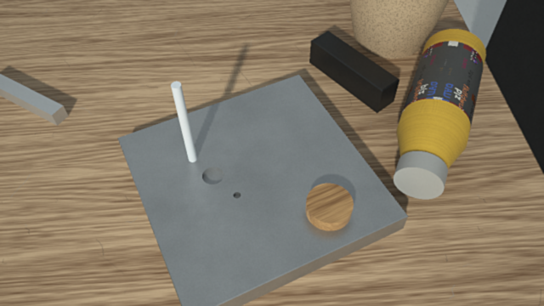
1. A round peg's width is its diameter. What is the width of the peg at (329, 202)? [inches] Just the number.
1.1
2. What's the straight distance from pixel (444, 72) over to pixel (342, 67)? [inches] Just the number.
3.0
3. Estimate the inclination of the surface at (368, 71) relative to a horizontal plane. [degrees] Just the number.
0
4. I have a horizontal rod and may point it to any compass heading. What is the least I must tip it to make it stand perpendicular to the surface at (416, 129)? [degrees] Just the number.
51
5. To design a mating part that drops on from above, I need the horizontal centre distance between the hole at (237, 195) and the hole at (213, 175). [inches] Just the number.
0.9
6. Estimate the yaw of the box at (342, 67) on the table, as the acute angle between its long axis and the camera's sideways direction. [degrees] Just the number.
50
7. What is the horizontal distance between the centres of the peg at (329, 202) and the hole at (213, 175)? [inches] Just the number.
3.0
